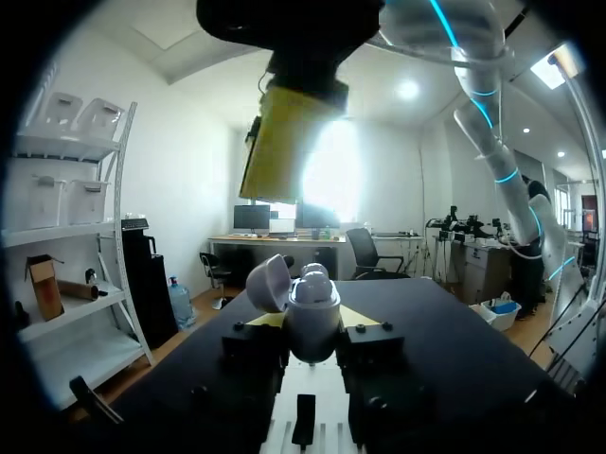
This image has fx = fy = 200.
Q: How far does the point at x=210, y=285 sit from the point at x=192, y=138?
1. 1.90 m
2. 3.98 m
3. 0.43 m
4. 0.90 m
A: 1. 1.90 m
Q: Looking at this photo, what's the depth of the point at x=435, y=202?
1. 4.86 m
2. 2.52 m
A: 2. 2.52 m
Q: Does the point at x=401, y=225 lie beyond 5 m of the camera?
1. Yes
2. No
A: 2. No
